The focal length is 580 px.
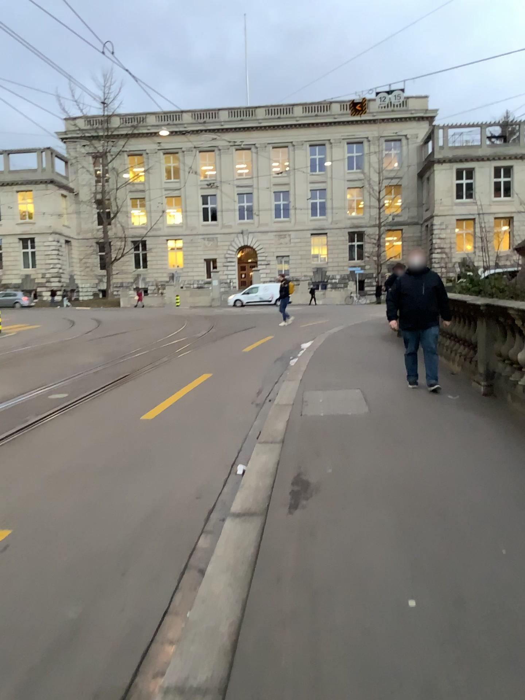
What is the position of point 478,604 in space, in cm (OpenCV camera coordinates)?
(95, 114, 252)

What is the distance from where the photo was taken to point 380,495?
12.4ft

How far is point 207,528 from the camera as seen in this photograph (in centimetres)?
375

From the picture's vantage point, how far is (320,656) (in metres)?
2.25

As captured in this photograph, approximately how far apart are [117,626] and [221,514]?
1.37 m

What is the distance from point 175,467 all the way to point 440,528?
235cm

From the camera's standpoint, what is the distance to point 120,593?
294cm

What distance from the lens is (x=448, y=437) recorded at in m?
4.99

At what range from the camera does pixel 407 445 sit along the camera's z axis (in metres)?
4.80

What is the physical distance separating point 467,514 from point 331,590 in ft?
3.88

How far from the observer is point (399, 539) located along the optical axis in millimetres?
3168

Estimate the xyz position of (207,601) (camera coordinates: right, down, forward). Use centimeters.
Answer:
(-25, 123, 274)

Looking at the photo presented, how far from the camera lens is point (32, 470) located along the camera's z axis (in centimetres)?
478

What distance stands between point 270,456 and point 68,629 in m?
2.41

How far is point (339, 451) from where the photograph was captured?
4.75 m

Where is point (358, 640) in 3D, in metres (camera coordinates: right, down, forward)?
(0.39, 1.19, 2.32)
